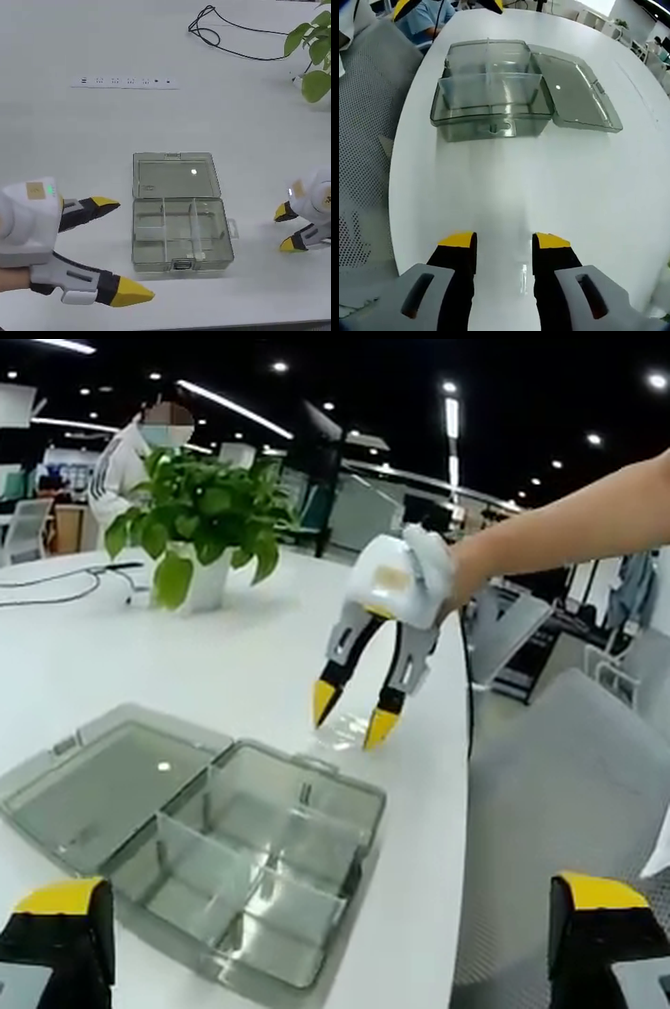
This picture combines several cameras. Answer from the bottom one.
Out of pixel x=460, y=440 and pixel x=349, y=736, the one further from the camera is pixel x=460, y=440.
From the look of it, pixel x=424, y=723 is 496 mm from the camera.
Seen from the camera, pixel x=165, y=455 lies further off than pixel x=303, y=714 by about 163 mm.
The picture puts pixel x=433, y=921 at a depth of 220 mm.
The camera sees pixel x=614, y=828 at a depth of 201 mm.
